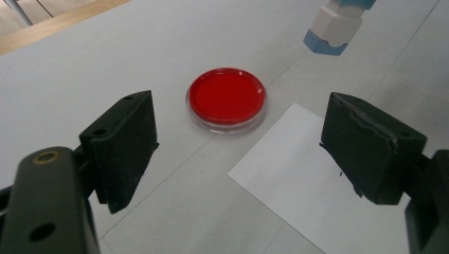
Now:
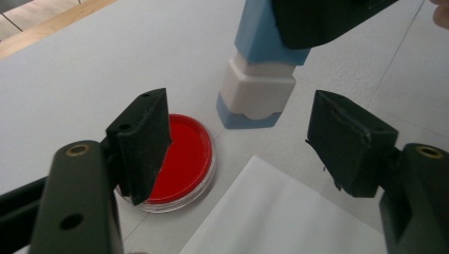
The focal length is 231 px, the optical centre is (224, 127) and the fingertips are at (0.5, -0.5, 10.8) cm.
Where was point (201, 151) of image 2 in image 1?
[255, 95]
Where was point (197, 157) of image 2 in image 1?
[252, 97]
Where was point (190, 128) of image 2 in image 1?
[243, 79]
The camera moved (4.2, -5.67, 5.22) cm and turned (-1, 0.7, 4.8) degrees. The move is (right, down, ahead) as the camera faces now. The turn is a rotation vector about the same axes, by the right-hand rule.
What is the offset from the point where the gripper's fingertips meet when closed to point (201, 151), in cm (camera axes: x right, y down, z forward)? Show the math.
In image 1: (255, 95)
Lens distortion: small
With the camera's turn undone = (255, 95) rotated by (1, -0.7, -4.8) degrees = (249, 89)
Disparity in y = 89 − 151 = -62 px
Pixels from centre = 89 − 127 = -38 px
Depth = (focal length × move down − pixels from centre × move ahead) / disparity = (231 × (-5.67) − (-38) × 5.22) / (-62) = (-1309.77 − (-198.36)) / (-62) = -1111.41 / (-62) = 17.9 cm
Right of the camera = (x − centre x) × depth / focal length = (201 − 224) × 17.9 / 231 = -1.8 cm
Down from the camera = (y − centre y) × depth / focal length = (151 − 127) × 17.9 / 231 = 1.9 cm
Offset = (right, down, depth) − fingertips = (-1.8, 1.9, 17.9) − (0.5, -0.5, 10.8) = (-2.3, 2.4, 7.1) cm
If I closed now, would that point be between the fingertips? no
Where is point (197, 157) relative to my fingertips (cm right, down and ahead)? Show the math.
In image 1: (252, 97)
Lens distortion: small
With the camera's turn undone = (252, 97) rotated by (1, -0.7, -4.8) degrees = (246, 91)
Disparity in y = 91 − 157 = -66 px
Pixels from centre = 91 − 127 = -36 px
Depth = (focal length × move down − pixels from centre × move ahead) / disparity = (231 × (-5.67) − (-36) × 5.22) / (-66) = (-1309.77 − (-187.92)) / (-66) = -1121.85 / (-66) = 17.0 cm
Right of the camera = (x − centre x) × depth / focal length = (197 − 224) × 17.0 / 231 = -2.0 cm
Down from the camera = (y − centre y) × depth / focal length = (157 − 127) × 17.0 / 231 = 2.2 cm
Offset = (right, down, depth) − fingertips = (-2.0, 2.2, 17.0) − (0.5, -0.5, 10.8) = (-2.5, 2.7, 6.2) cm
If I closed now, would that point be between the fingertips? no
